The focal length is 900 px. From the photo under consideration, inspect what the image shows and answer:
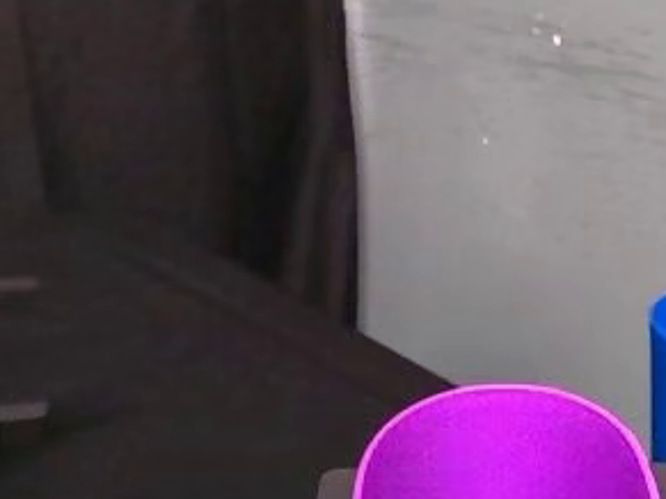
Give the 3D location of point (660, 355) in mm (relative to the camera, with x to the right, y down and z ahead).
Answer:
(99, 32, 266)

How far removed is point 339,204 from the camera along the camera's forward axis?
3.536 ft

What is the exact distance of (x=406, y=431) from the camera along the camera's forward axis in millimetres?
161

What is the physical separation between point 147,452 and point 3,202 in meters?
0.43

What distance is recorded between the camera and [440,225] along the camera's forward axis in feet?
3.29

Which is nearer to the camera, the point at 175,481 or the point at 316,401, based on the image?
the point at 175,481

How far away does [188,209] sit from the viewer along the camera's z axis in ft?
3.21

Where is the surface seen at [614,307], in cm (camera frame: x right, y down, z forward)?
(26.1, 5.4, 81.7)

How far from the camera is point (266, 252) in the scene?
105.3 centimetres

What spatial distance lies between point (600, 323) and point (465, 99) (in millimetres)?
268

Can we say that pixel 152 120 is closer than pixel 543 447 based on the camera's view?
No

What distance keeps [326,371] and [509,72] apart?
399 mm

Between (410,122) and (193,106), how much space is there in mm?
237

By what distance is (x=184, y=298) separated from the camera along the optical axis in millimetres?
722

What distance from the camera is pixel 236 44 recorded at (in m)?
0.96

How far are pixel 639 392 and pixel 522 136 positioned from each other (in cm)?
26.8

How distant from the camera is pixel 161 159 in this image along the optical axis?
94.7 centimetres

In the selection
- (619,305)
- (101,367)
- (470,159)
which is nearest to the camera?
(101,367)

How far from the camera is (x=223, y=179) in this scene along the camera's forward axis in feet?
3.25

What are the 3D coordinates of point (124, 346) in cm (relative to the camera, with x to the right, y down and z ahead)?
(-14.3, 6.7, 65.0)

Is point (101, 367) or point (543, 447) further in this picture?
point (101, 367)

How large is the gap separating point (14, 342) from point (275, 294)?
191mm

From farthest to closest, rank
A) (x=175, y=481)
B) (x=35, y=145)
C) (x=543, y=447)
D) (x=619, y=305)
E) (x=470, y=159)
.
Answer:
(x=470, y=159) > (x=35, y=145) > (x=619, y=305) > (x=175, y=481) > (x=543, y=447)
